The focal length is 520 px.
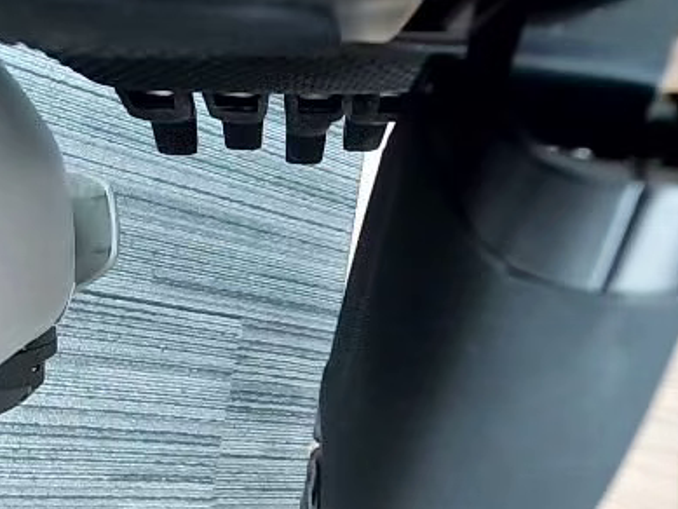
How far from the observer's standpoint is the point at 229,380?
0.540 metres

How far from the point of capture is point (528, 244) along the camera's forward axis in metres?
0.047

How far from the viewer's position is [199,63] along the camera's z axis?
0.077 m

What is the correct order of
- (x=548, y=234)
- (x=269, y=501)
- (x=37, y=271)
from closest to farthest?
(x=548, y=234), (x=37, y=271), (x=269, y=501)

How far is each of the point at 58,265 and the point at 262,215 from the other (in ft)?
1.524

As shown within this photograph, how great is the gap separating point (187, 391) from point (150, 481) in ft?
0.292

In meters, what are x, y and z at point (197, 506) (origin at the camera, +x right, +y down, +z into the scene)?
(-0.141, 0.251, 0.517)

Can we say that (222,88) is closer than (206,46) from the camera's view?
No

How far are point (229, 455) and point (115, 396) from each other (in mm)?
135

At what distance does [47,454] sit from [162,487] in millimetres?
114

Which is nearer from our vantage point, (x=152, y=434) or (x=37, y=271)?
(x=37, y=271)

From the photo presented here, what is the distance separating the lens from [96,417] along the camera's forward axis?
1.533ft

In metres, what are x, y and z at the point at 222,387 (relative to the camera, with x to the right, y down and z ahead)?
(-0.122, 0.138, 0.536)

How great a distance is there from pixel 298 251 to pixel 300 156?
0.421 meters

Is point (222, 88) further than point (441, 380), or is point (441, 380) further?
point (222, 88)

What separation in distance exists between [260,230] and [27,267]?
478mm

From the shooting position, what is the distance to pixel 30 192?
89mm

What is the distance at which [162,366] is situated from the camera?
1.649 ft

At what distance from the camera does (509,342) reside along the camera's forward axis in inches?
1.99

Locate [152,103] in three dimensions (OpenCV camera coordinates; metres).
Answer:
(-0.042, -0.034, 0.114)

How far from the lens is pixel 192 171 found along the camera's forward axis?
52.6cm

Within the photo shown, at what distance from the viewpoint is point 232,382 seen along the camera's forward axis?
21.35 inches

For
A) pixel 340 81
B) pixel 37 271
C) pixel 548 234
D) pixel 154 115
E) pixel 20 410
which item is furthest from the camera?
pixel 20 410
